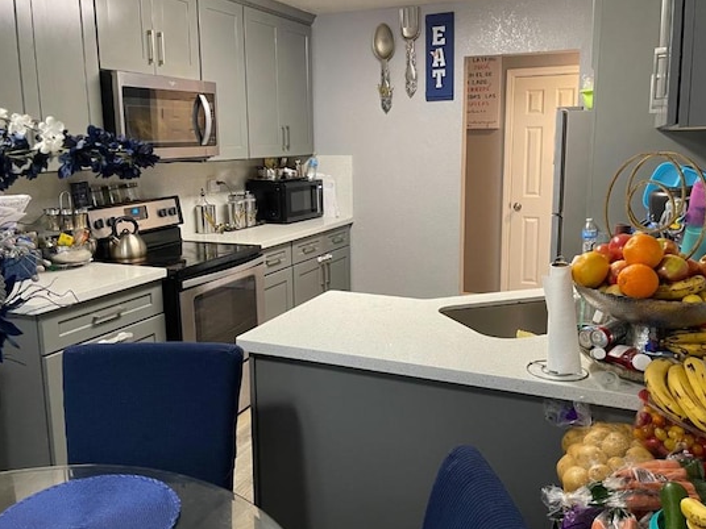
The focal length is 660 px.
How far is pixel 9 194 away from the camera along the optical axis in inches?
115

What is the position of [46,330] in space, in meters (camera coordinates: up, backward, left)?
(-0.24, -2.41, 1.11)

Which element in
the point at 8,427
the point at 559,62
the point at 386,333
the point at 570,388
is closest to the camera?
the point at 570,388

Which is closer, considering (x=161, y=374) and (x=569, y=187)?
(x=161, y=374)

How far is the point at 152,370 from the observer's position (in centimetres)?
171

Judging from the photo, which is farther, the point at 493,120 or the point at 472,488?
the point at 493,120

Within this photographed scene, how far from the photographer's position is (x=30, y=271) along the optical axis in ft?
3.30

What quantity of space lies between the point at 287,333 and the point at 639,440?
0.95 m

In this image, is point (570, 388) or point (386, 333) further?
point (386, 333)

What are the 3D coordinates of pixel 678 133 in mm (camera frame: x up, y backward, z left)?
(564, -2831, -1402)

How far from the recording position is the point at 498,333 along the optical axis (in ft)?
7.72

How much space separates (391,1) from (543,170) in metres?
2.02

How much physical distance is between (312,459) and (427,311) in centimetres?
58

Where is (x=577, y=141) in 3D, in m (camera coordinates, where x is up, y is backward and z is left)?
(0.59, -3.13, -1.07)

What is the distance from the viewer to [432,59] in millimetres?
4468

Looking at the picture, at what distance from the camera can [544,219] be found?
559 centimetres

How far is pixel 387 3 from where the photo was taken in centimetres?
437

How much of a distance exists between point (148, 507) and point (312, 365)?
0.55 metres

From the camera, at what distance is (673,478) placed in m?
1.09

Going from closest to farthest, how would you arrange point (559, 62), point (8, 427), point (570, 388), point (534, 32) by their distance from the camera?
1. point (570, 388)
2. point (8, 427)
3. point (534, 32)
4. point (559, 62)

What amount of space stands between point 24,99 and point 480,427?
222cm

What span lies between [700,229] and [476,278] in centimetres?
394

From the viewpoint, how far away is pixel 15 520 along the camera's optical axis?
1.36 meters
